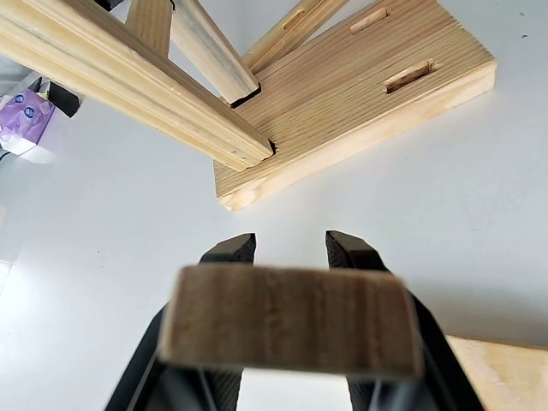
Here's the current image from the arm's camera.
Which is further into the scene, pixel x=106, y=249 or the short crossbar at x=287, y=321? Pixel x=106, y=249
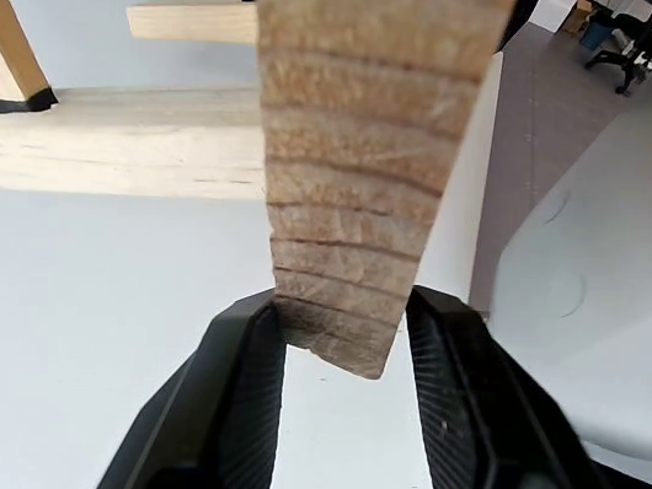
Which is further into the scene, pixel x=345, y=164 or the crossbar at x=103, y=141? The crossbar at x=103, y=141
